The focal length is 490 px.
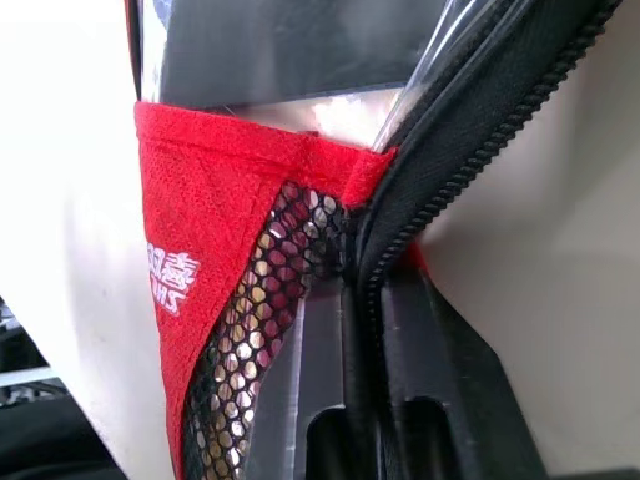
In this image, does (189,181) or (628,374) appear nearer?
(628,374)

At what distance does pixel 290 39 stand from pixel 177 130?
3.2 centimetres

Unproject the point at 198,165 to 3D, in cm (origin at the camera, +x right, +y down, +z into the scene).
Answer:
(-2.7, -1.6, 11.0)

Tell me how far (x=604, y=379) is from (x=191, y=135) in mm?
94

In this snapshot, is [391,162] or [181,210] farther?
[181,210]

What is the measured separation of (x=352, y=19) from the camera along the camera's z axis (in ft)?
0.325

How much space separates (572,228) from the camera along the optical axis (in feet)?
0.261

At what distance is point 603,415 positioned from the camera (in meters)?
0.080

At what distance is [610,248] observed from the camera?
0.253 ft

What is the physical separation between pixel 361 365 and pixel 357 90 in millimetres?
60

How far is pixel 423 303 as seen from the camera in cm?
7.3

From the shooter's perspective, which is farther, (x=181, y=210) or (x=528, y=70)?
(x=181, y=210)

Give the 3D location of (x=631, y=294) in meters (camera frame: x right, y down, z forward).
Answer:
(0.050, 0.009, 0.076)

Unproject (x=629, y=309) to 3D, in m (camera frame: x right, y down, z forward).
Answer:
(0.049, 0.011, 0.077)

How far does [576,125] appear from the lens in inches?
3.06

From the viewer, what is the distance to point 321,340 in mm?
73

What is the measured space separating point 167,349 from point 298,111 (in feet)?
0.219

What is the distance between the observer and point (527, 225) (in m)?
0.083

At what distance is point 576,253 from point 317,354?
4.6 centimetres

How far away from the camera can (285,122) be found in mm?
119

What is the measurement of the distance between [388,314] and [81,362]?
0.235 meters
